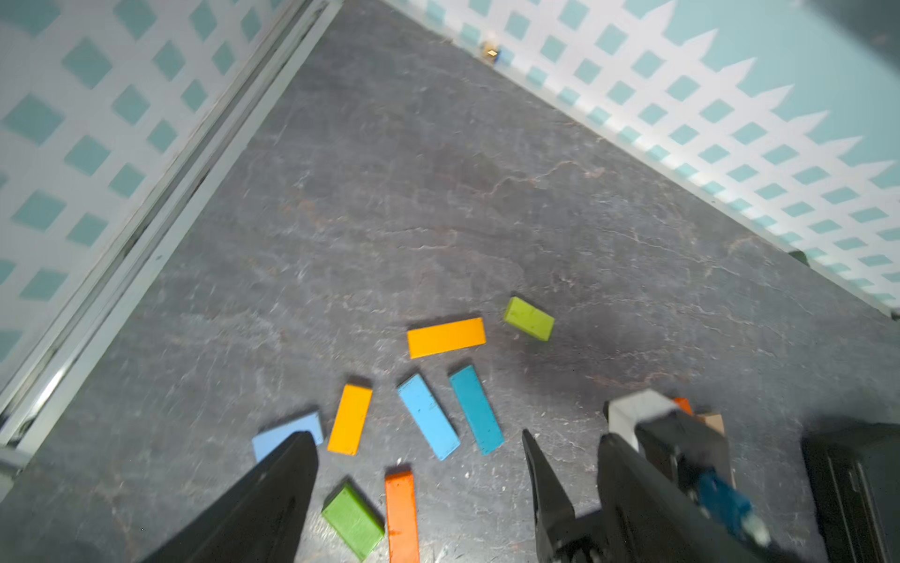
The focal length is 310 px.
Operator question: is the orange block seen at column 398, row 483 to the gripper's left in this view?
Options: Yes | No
Yes
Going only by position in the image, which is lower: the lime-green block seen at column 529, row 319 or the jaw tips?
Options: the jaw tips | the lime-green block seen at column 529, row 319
the jaw tips
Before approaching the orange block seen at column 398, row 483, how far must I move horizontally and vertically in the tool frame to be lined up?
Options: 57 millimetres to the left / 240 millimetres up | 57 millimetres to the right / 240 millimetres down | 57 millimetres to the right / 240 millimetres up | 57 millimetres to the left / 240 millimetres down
57 millimetres to the left / 240 millimetres down
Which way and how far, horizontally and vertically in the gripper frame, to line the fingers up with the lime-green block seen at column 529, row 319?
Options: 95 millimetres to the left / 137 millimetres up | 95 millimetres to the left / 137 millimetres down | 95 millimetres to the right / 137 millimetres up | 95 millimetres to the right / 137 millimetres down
95 millimetres to the right / 137 millimetres down
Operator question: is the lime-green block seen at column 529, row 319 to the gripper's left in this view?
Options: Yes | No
No
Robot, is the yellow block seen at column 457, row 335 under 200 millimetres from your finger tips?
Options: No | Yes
No
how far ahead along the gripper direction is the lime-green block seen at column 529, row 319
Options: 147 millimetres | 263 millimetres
263 millimetres
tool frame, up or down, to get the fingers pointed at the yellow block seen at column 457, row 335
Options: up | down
down
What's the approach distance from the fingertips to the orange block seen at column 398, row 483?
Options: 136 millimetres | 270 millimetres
136 millimetres
